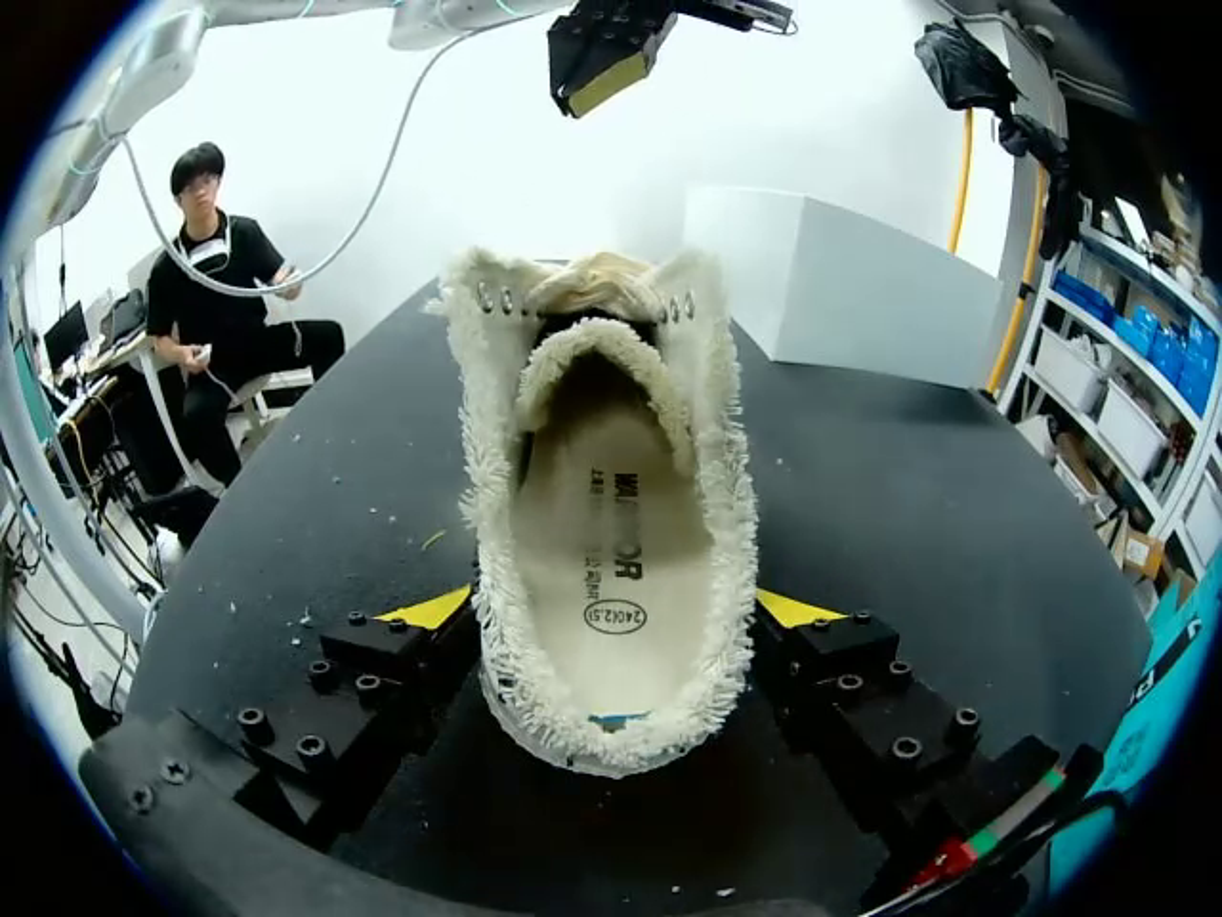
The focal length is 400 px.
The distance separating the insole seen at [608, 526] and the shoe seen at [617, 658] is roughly 4.7 centimeters.
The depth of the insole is 13.0 centimeters.
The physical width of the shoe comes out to 7.0 centimeters.
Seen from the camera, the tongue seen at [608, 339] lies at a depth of 11.9 centimeters.
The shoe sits 9.3 centimeters from the camera.
